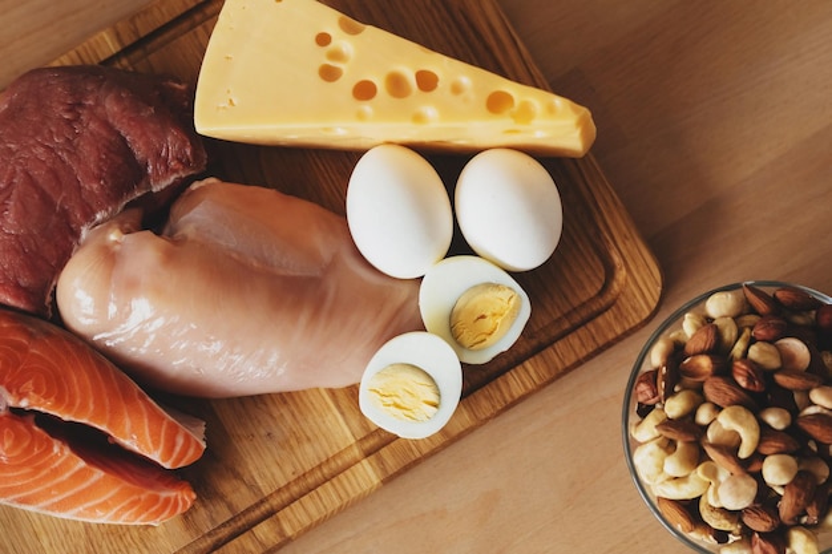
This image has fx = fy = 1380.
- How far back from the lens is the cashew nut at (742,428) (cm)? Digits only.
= 54.2
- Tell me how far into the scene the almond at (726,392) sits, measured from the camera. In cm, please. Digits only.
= 55.0
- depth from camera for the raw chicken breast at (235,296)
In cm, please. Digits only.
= 60.3
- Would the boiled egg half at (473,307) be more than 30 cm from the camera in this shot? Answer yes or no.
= yes
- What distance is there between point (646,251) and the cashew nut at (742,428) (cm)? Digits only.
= 11.2
